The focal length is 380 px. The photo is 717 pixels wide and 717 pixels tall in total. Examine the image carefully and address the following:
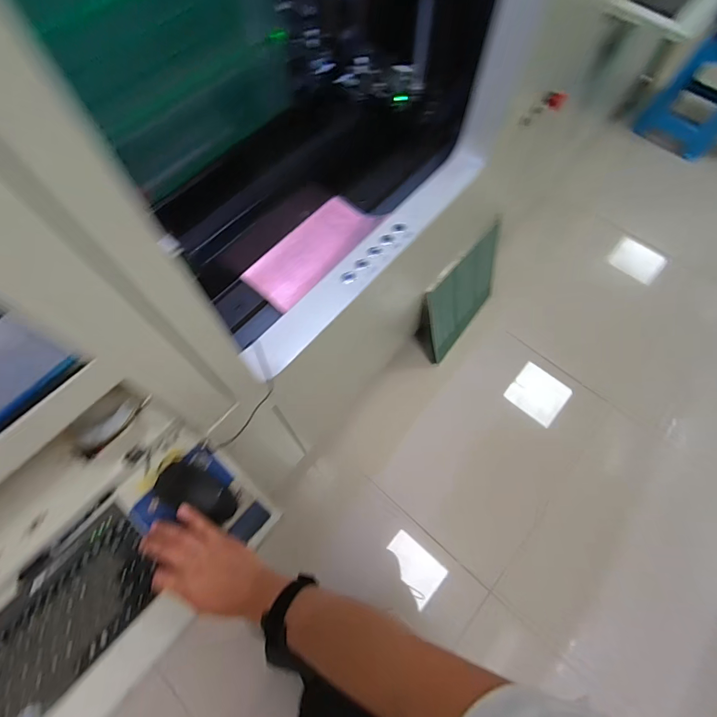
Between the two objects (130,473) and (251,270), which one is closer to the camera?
(130,473)

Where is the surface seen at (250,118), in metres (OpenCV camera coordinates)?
(-0.228, -0.507, 0.807)

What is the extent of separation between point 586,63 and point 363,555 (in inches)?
74.11

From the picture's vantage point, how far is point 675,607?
120.8 centimetres

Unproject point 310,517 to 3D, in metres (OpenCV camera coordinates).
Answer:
(-0.209, 0.688, 1.657)

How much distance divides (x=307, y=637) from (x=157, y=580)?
0.199m

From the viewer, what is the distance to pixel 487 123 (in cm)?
78.2

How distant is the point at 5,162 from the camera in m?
0.209

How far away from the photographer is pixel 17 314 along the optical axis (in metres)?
0.274

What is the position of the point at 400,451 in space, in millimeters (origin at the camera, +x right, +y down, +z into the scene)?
(186, 408, 1676)

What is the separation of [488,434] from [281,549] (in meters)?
0.977

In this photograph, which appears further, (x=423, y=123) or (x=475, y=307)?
(x=475, y=307)

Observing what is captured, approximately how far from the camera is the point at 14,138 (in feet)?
0.670

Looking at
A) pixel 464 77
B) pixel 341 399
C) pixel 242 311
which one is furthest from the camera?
pixel 341 399

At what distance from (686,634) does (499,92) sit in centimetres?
165.3

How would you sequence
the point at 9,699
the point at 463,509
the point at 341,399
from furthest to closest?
the point at 341,399 > the point at 463,509 > the point at 9,699

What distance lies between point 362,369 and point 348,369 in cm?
7.5

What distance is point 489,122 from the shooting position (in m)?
0.782

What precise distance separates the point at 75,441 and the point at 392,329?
1332 mm

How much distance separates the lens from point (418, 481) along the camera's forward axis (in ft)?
5.351

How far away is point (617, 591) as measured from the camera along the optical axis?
134.5cm

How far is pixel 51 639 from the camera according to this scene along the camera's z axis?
46.0 centimetres
